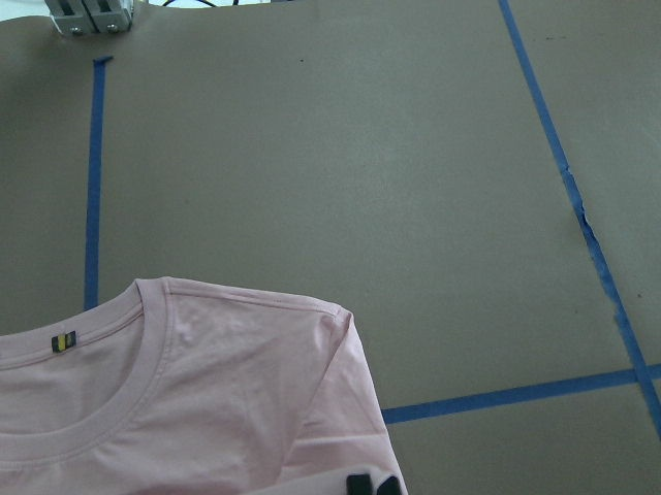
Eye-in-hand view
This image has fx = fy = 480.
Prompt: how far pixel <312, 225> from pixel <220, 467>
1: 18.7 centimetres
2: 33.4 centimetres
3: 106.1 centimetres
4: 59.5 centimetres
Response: 1: 18.7 centimetres

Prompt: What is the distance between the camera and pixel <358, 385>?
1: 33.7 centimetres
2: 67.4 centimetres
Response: 1: 33.7 centimetres

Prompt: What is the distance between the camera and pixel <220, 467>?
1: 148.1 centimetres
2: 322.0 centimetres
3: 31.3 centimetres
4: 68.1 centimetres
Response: 3: 31.3 centimetres

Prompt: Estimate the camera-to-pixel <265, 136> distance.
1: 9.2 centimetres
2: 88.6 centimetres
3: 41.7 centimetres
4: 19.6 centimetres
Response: 3: 41.7 centimetres

